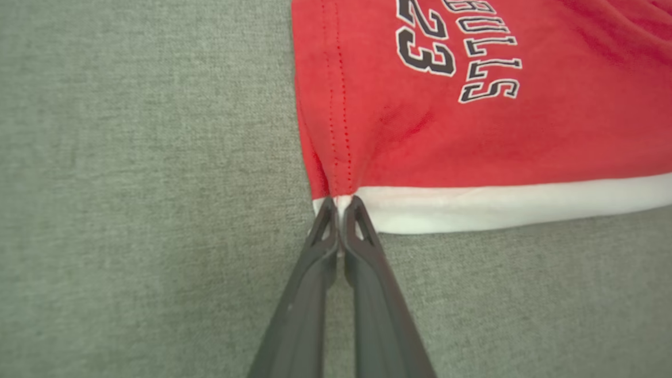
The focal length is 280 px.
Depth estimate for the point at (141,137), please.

8.7 centimetres

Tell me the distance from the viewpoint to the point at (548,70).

12.1 centimetres

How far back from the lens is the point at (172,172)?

8.6 centimetres

